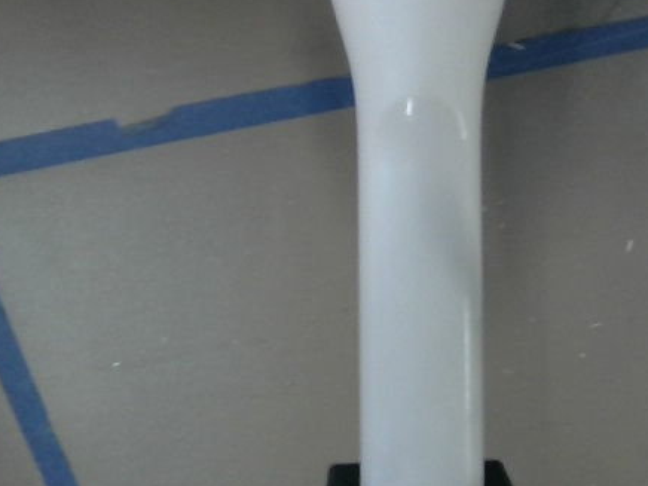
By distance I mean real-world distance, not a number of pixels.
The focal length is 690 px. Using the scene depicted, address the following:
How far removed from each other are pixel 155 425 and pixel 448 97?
0.169 m

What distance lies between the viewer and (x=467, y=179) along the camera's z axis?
0.407ft

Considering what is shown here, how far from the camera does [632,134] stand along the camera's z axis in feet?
0.739

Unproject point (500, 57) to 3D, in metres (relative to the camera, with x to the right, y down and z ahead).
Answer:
(0.054, -0.057, 0.211)

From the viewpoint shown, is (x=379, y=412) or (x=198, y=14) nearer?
(x=379, y=412)

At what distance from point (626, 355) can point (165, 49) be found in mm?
197

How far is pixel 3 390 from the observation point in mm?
229

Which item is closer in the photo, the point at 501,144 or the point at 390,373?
the point at 390,373

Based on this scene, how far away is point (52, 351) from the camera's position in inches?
8.91

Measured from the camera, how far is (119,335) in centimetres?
22.7

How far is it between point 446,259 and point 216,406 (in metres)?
0.143

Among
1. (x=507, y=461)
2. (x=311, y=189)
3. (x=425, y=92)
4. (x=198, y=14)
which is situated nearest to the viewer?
(x=425, y=92)

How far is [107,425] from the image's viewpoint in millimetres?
239

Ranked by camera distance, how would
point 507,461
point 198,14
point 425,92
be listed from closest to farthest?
point 425,92, point 198,14, point 507,461

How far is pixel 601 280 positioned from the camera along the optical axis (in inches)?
9.59

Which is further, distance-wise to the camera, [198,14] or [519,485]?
[519,485]

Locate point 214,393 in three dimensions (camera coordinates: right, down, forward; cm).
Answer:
(-3.8, 5.2, 23.9)

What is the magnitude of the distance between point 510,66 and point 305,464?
6.20 inches

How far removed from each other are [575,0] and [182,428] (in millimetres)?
191

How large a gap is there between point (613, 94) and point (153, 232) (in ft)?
0.501

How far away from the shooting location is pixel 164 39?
0.197 meters

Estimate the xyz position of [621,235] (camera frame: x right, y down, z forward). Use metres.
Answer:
(0.105, -0.003, 0.238)

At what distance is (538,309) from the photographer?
245mm
